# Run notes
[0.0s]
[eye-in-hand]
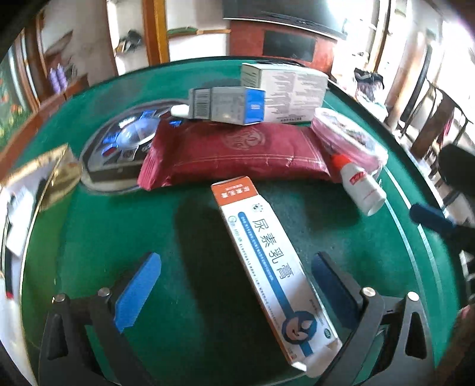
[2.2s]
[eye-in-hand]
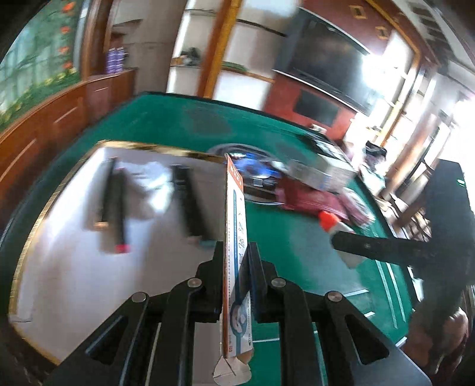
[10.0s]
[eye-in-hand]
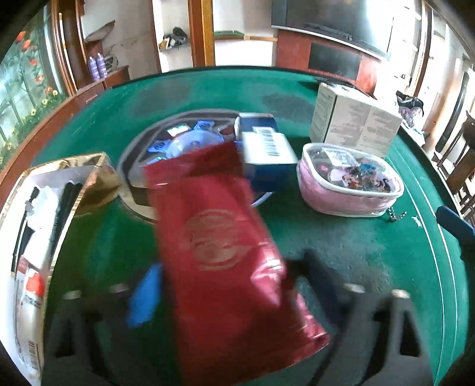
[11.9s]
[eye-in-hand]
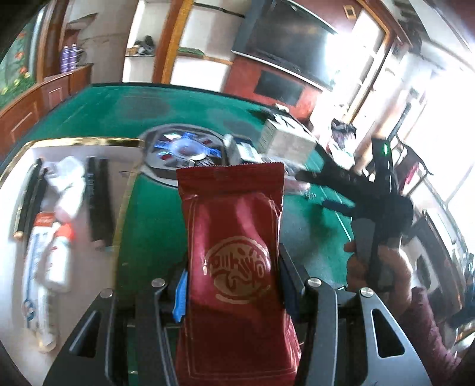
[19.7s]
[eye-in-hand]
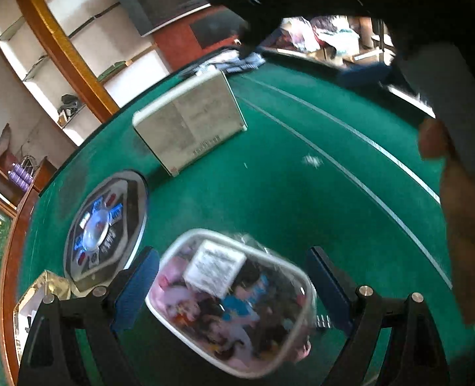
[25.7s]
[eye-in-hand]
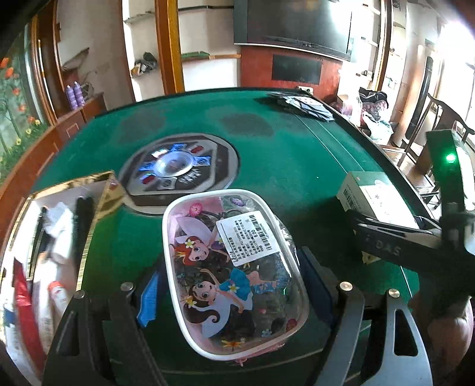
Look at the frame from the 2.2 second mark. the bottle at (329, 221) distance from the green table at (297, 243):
87 millimetres
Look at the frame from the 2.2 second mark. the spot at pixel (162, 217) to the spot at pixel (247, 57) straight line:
1601 millimetres
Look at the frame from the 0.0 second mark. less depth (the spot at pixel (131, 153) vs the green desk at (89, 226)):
The green desk at (89, 226)
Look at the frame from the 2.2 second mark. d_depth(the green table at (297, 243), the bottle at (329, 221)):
75 millimetres
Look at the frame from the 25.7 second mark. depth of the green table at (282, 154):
275 millimetres
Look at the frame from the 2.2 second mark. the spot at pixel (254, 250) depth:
112 millimetres
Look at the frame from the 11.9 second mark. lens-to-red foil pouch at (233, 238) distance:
100 millimetres
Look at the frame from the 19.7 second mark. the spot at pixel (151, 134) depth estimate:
173 millimetres
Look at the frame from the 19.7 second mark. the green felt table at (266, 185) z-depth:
166 millimetres
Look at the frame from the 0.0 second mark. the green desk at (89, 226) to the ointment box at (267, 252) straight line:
150 millimetres
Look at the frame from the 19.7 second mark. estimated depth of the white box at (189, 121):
184 millimetres
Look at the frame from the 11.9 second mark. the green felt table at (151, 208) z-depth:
193 millimetres
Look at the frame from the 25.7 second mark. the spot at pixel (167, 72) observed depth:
1093 millimetres
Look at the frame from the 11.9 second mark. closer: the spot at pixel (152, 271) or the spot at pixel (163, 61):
The spot at pixel (152, 271)
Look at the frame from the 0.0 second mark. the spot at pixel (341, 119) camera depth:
177 millimetres
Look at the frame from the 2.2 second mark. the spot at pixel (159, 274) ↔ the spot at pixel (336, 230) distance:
196 millimetres
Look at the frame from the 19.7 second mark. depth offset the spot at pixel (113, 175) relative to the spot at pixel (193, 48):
-945 millimetres
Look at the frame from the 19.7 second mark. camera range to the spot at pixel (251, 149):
197 millimetres
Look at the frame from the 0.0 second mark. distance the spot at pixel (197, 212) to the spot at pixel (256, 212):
46 millimetres
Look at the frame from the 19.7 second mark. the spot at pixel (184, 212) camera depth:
181 millimetres
